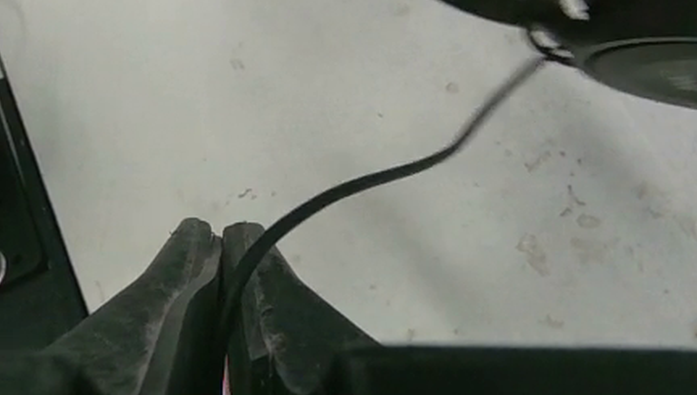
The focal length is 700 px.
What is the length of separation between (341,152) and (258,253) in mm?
285

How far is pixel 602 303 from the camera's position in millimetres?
368

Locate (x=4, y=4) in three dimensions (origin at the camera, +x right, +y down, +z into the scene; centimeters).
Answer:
(-23.9, -13.5, 45.0)

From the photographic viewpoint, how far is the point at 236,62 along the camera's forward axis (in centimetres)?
42.3

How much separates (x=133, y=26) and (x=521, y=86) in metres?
0.241

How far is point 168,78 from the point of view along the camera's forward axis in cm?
42.3

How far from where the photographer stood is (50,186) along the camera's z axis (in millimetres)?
406

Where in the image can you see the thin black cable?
[360,184]

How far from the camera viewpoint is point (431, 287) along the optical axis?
0.375m

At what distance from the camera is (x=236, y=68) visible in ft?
1.381

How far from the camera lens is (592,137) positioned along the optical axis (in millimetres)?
394

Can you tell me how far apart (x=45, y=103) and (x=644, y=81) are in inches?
14.16

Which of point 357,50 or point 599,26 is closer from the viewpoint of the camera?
point 599,26

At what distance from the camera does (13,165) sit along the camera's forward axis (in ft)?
1.327

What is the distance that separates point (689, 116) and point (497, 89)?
96 millimetres

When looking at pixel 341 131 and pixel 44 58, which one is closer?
pixel 341 131

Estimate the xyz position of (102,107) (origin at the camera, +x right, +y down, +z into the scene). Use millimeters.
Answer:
(-154, -56, 420)

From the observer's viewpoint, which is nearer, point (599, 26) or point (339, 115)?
point (599, 26)
